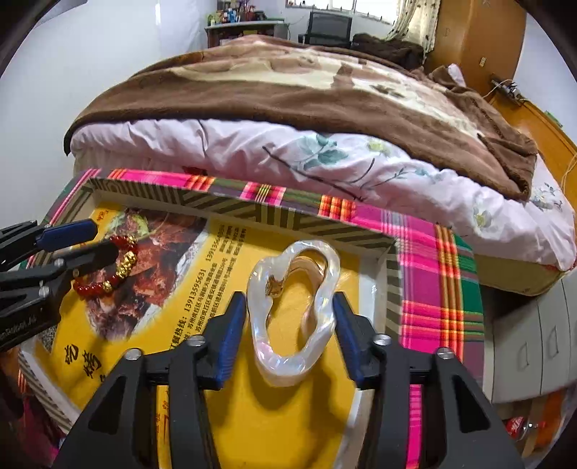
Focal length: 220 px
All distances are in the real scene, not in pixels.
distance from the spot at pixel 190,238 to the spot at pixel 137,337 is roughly 9.3 centimeters
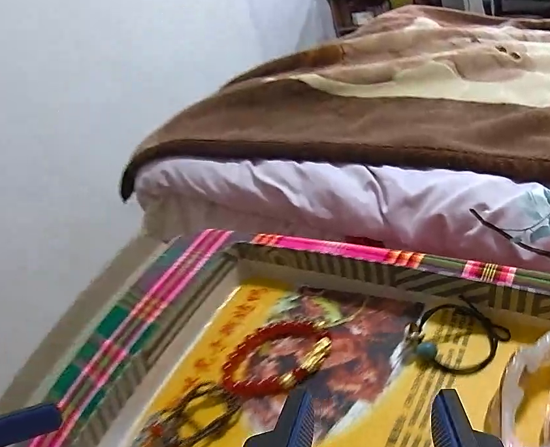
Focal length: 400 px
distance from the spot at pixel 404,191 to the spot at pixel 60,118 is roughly 120.7 centimeters
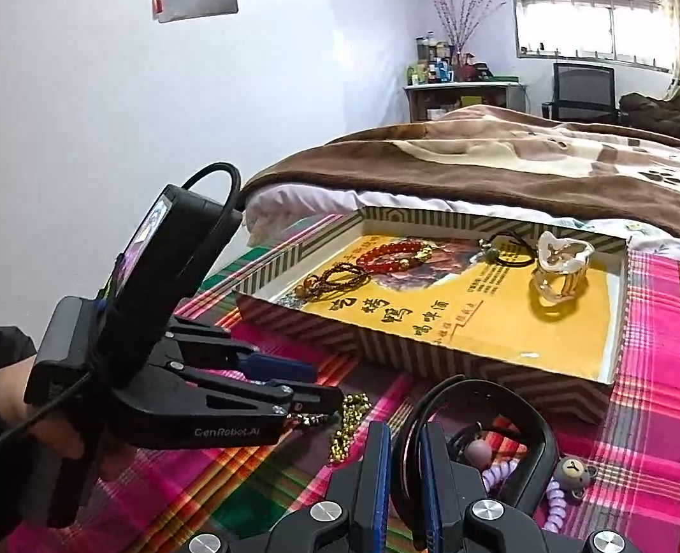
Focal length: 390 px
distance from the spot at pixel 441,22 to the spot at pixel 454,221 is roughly 281.8 centimeters
